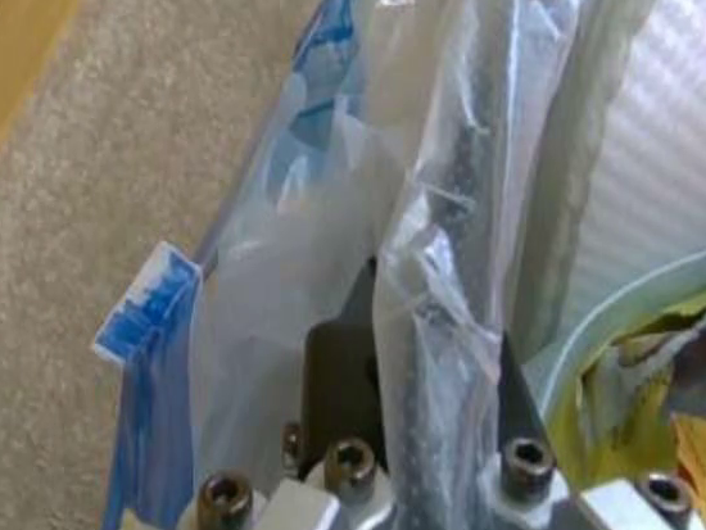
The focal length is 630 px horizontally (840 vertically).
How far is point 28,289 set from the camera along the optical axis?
0.404m

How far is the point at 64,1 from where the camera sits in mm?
436

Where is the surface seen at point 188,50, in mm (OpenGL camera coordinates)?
(-125, 121, -480)

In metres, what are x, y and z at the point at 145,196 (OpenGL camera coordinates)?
(-0.146, 0.036, -0.442)

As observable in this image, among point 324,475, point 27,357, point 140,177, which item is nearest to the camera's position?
point 324,475

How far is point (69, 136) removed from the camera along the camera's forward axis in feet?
1.434

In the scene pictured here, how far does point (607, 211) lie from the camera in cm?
14.3

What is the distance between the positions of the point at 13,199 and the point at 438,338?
1.299ft

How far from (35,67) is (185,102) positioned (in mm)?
102

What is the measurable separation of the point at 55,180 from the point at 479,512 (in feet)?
1.323

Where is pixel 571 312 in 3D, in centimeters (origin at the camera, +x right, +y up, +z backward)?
(5.1, -0.9, -14.9)

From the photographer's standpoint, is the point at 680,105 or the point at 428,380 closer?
the point at 428,380

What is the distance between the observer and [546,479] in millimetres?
96

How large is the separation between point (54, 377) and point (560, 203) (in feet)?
1.162

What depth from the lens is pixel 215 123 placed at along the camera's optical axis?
47.1cm

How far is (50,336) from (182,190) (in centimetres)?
11.7

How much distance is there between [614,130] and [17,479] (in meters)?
0.374

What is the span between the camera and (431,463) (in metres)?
0.099

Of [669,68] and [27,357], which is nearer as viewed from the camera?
[669,68]

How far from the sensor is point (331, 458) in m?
0.096

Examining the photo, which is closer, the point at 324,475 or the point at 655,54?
the point at 324,475

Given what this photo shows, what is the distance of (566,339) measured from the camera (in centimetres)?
15.0

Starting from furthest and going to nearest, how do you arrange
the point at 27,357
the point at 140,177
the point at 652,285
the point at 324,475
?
the point at 140,177, the point at 27,357, the point at 652,285, the point at 324,475
